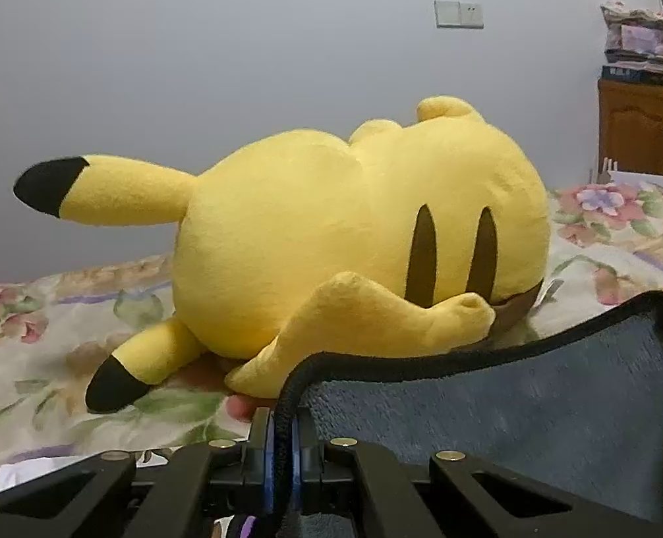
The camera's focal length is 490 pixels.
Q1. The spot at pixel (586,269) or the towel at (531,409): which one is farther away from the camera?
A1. spot at pixel (586,269)

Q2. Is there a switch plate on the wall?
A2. Yes, there is.

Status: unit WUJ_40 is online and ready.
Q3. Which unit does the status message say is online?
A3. WUJ_40

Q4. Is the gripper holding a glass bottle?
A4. No, it isn't.

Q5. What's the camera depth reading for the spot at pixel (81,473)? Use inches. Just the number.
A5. 3.1

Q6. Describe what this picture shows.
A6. A black gripper holds a grey cloth with a black border in front of a big yellow plush toy lying on a floral-patterned bed, with a plain wall behind it.

